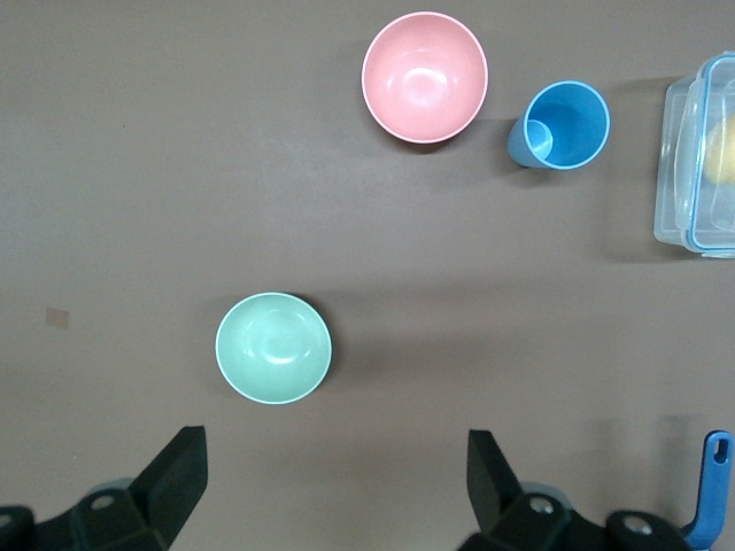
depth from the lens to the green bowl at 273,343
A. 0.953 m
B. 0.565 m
B.

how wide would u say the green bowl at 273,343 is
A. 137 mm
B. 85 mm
A.

